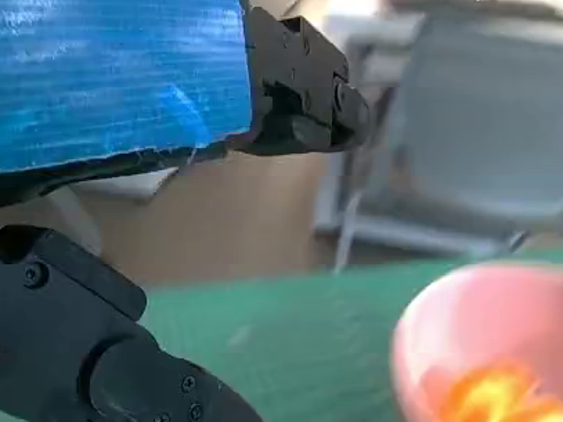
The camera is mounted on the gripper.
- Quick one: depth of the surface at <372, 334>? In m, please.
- The camera is 0.416 meters from the surface at <372, 334>.
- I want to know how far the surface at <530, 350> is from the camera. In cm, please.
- 35.3 centimeters or so.
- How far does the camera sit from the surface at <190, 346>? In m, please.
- Roughly 0.383 meters.
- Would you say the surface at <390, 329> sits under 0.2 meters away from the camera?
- No.
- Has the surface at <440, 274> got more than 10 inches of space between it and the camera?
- Yes.
